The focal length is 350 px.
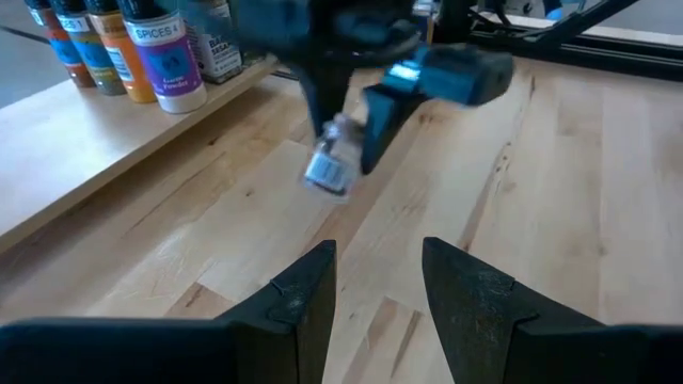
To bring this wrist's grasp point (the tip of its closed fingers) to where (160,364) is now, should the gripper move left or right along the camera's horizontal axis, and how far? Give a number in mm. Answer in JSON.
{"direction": "left", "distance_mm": 29}

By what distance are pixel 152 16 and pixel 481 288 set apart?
326 millimetres

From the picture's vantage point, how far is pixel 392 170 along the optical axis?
343mm

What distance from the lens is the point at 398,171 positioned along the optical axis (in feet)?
1.121

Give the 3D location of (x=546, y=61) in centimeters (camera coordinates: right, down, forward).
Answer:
(29.7, -19.6, 50.0)

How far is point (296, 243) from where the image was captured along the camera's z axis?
282 mm

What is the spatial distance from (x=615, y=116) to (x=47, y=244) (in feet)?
1.937

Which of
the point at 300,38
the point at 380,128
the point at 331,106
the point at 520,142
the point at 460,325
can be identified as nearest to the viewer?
the point at 460,325

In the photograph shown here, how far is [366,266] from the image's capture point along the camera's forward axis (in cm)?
26.5

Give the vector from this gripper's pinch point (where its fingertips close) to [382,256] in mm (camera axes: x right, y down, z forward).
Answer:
(20, 29, 162)

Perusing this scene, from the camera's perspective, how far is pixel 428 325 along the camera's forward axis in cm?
23.1

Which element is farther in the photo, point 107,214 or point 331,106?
point 107,214

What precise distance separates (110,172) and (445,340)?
31.0cm

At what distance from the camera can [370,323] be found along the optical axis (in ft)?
0.767

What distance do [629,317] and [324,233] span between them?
222 millimetres

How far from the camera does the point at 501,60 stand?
16.9 centimetres

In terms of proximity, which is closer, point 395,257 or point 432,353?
point 432,353

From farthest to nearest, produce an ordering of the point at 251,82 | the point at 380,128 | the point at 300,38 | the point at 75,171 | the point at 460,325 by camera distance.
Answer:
1. the point at 251,82
2. the point at 75,171
3. the point at 380,128
4. the point at 300,38
5. the point at 460,325

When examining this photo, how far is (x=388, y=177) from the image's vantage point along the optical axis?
33.6 centimetres

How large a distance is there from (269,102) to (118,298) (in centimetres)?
27.9

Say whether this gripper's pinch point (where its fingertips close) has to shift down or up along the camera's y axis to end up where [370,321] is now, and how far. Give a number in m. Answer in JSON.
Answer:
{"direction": "down", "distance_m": 0.067}

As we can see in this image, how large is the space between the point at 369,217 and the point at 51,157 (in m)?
0.284

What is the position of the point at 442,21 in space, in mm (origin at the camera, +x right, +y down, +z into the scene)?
(151, -266, 527)

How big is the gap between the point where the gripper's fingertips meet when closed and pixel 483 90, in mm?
102

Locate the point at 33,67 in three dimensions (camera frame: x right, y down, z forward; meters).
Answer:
(-2.264, -0.930, 2.498)

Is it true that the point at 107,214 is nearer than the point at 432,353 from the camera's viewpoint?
No

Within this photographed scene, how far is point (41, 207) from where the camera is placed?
257mm
